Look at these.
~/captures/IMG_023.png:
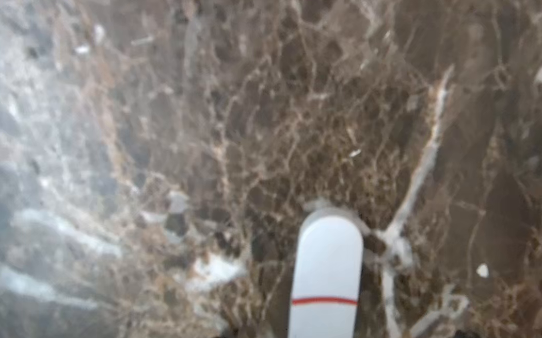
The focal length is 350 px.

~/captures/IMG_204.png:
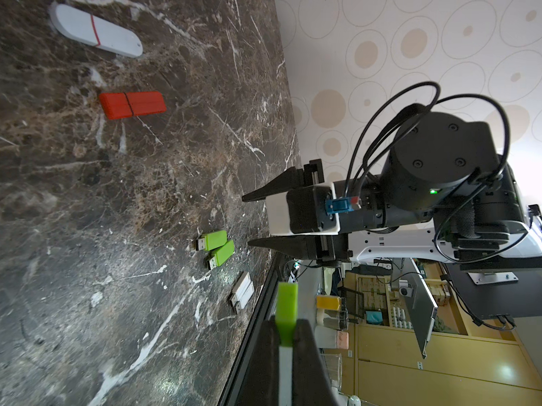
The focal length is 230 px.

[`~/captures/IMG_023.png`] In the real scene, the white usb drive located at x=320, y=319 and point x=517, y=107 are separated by 2.9 inches, point to point.
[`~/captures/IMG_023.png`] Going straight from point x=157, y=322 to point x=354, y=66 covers 3.2 inches.
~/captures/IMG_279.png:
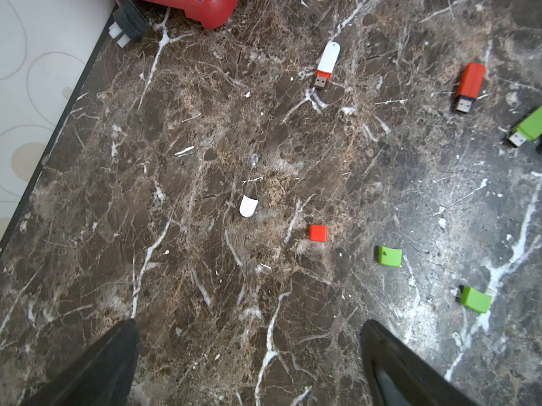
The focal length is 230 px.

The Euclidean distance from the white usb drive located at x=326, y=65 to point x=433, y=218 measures 7.7 inches.
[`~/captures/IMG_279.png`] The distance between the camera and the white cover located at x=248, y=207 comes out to 10.1 inches.
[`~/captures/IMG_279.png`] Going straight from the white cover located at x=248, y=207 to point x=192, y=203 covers 2.7 inches.
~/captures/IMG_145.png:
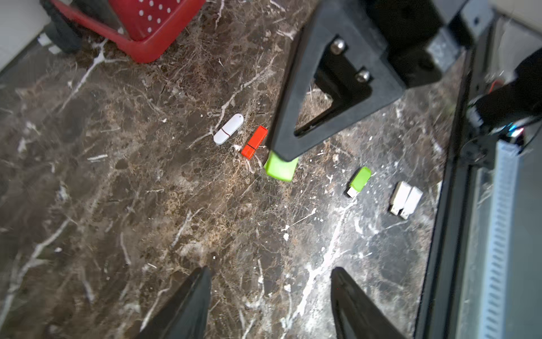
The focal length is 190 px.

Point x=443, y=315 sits 11.1 inches from the camera.
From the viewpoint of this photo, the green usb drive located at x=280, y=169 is 4.9 inches away.
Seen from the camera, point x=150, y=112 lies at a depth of 11.8 inches.
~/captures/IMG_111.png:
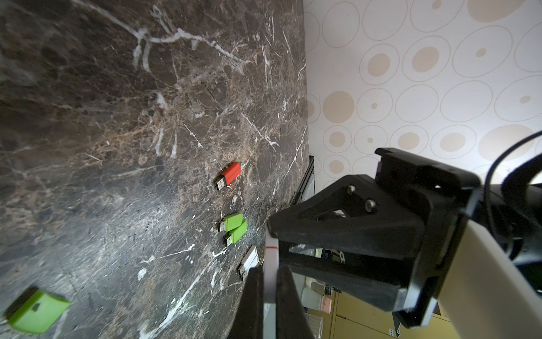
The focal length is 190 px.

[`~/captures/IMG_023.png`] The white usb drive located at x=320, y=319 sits 3.6 inches from the camera.
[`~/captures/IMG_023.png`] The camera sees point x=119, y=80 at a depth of 3.4 inches.
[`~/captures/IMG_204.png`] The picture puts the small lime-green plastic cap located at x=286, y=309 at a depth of 3.5 inches.
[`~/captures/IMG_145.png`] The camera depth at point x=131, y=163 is 11.0 inches.
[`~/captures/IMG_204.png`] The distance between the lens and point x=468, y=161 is 5.8 inches.
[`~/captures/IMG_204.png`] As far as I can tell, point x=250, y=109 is 15.7 inches from the camera.
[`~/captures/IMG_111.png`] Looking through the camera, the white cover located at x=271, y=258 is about 3.9 inches away.
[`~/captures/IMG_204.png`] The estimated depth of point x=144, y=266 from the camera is 8.0 inches.
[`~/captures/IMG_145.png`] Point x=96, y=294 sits 9.4 inches from the camera.
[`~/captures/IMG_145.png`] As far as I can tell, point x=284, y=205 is 11.5 inches from the camera.
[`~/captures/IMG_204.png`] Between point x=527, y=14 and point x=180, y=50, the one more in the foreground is point x=180, y=50.
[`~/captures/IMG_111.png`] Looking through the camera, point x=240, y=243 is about 12.6 inches away.
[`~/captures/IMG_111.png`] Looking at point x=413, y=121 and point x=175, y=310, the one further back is point x=413, y=121.
